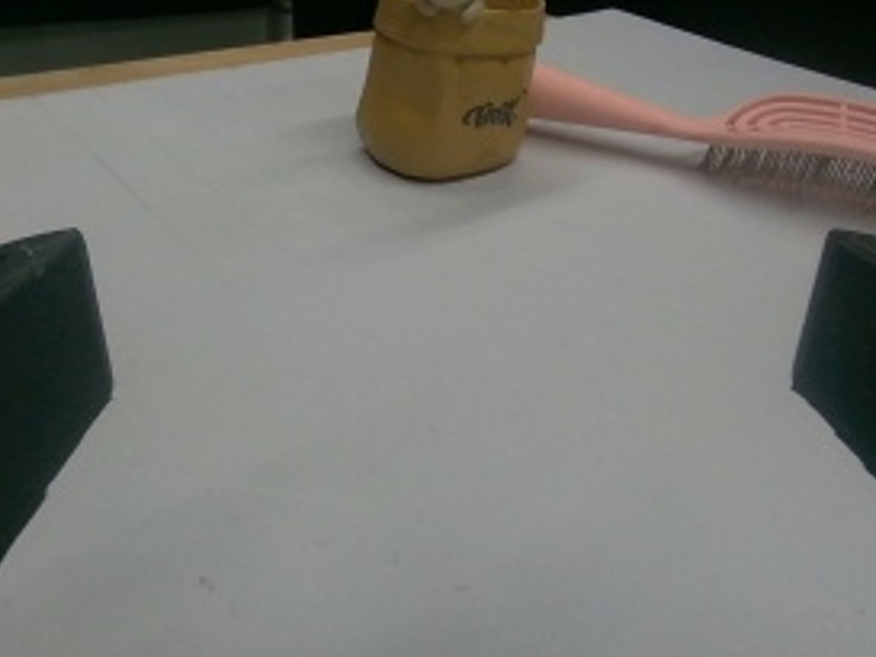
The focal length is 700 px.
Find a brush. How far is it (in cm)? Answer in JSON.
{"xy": [807, 145], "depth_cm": 33.2}
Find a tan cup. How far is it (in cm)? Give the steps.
Pixel: (447, 78)
Edge pixels: (369, 65), (523, 92)
Size in pixels = sqrt((523 - 369)**2 + (92 - 65)**2) = 156 px
True size ~ 7.3 cm
Distance from the camera = focal length * true size / size in pixels = 700 * 7.3 / 156 = 32.8 cm
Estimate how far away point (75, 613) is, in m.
0.144
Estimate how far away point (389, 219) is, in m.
0.297
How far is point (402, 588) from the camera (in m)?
0.156
